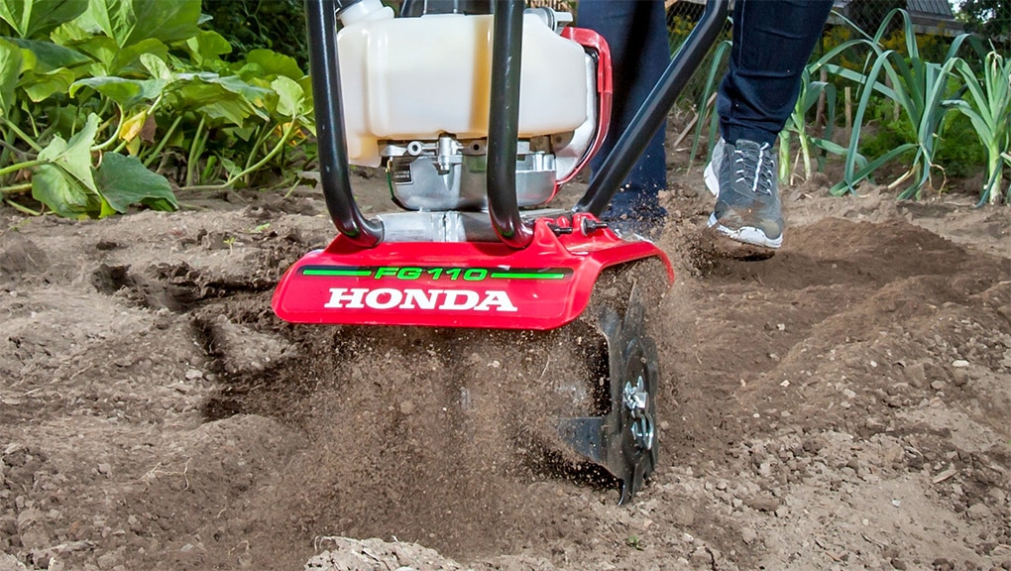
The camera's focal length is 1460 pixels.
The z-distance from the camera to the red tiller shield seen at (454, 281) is 1108 mm.
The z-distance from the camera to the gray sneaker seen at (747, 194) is 1559 mm.
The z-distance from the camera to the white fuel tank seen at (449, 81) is 1113 mm.
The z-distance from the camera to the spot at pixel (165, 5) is 2042 mm.
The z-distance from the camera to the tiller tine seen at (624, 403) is 1148 mm.
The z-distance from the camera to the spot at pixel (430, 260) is 1139 mm.
